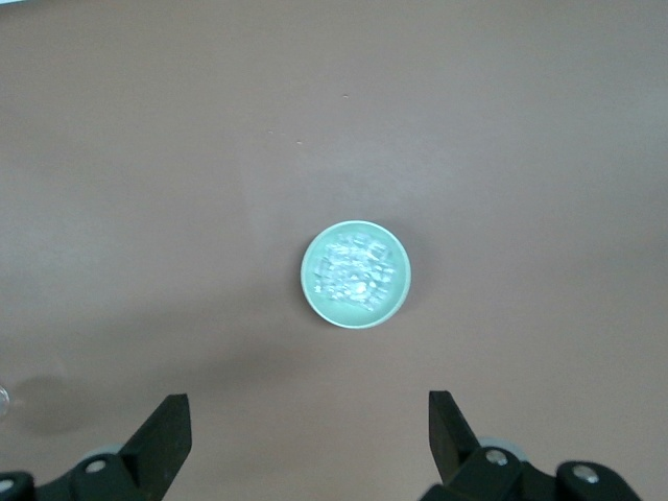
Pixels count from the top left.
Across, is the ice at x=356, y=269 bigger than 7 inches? no
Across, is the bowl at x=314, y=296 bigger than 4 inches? yes
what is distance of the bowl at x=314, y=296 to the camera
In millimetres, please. 520 millimetres
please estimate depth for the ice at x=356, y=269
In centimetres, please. 53.1 centimetres
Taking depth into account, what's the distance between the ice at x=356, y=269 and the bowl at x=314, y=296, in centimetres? 6.5 centimetres
